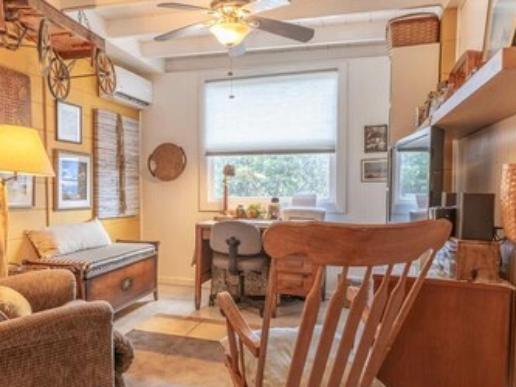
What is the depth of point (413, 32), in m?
2.92
